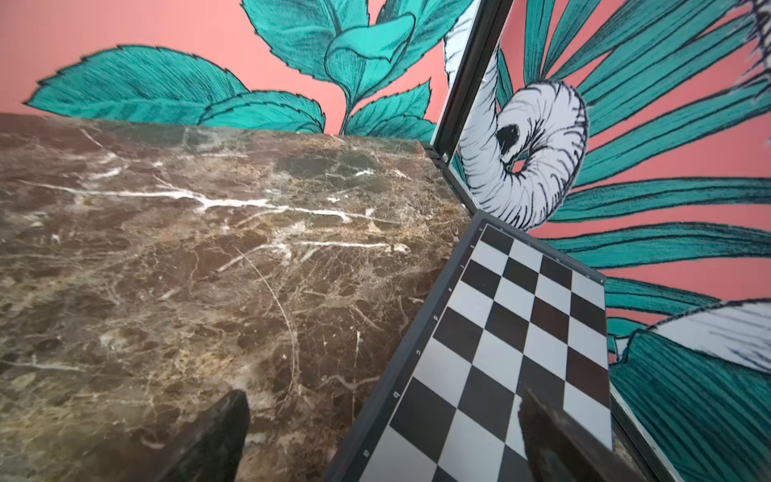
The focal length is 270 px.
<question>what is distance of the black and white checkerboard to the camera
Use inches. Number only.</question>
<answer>7.6</answer>
